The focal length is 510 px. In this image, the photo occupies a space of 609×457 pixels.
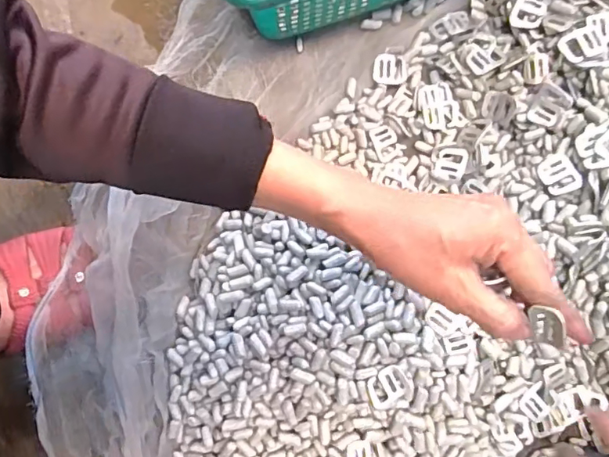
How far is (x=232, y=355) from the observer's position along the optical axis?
0.435 m

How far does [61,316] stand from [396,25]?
0.415 m

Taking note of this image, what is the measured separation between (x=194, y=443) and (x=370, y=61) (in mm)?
385

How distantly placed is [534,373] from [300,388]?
8.08 inches

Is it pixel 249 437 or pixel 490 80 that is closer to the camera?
pixel 249 437

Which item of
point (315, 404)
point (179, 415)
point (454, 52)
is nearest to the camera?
point (315, 404)

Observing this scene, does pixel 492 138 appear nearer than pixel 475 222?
No

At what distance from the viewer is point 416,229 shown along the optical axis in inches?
10.48

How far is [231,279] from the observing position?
45.0 cm

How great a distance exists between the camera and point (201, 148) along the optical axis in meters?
0.269

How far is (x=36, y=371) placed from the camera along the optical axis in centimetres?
40.1

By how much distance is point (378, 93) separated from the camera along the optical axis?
495 mm

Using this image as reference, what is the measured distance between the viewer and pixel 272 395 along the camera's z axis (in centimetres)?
41.8

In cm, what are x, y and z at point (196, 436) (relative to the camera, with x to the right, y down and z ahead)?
(-9.5, 18.1, 44.8)

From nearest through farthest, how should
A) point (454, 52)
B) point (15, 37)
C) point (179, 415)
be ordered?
1. point (15, 37)
2. point (179, 415)
3. point (454, 52)

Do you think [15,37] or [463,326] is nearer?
[15,37]

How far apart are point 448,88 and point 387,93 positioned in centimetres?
5.7

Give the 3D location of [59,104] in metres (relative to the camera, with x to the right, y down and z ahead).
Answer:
(-0.121, -0.062, 0.255)

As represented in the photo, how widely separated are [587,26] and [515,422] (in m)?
0.339

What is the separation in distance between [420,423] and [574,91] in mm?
308

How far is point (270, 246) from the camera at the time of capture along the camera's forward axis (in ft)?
1.460

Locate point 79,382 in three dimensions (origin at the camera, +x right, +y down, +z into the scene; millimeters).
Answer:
(-178, 122, 406)

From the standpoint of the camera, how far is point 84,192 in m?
0.400
